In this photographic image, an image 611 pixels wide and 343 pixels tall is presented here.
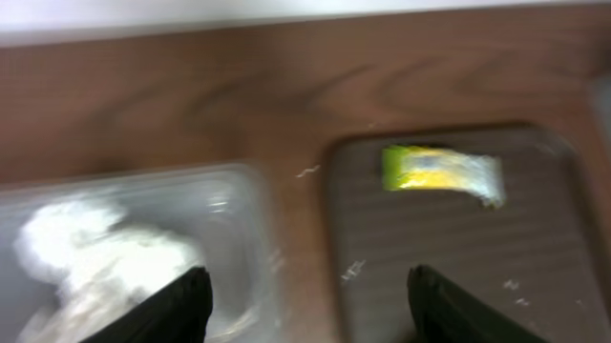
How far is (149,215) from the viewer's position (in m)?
0.280

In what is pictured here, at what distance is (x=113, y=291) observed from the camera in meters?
0.233

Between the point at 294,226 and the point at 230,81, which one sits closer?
the point at 294,226

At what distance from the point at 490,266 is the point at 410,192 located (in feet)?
0.361

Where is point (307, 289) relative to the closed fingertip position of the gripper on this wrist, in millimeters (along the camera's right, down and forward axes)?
(1, 75, 192)

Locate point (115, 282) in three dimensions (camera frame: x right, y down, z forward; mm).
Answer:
(-148, 85, 236)

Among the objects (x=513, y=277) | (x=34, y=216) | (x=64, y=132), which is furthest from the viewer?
(x=513, y=277)

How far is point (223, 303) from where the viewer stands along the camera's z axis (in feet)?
0.886

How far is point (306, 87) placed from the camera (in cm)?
33.7

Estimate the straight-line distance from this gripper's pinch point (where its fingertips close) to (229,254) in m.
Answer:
0.203

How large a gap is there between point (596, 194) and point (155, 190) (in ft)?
1.582

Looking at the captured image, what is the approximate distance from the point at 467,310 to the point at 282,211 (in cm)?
24.3

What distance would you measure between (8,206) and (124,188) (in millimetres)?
92

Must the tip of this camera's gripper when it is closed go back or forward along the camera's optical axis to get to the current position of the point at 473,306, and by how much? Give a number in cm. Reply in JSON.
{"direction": "back", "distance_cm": 2.8}

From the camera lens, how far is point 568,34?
41.2 cm

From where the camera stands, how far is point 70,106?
0.296 metres

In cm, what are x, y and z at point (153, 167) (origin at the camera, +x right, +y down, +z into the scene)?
(-14.7, -0.5, 29.4)

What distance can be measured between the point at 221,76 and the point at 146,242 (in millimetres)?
179

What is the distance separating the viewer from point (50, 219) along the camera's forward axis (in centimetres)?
25.6

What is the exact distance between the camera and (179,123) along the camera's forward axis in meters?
0.308

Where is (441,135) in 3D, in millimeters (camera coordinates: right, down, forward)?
(146, -41, 340)

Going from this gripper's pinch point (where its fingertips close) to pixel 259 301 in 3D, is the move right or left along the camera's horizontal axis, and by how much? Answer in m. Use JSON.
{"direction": "left", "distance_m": 0.043}

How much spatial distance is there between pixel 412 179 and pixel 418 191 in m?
0.037

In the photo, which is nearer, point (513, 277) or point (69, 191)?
point (69, 191)

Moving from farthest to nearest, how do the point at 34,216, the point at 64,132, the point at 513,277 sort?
the point at 513,277 > the point at 64,132 > the point at 34,216

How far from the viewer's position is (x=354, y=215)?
30.8cm

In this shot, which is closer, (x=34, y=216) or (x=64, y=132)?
(x=34, y=216)
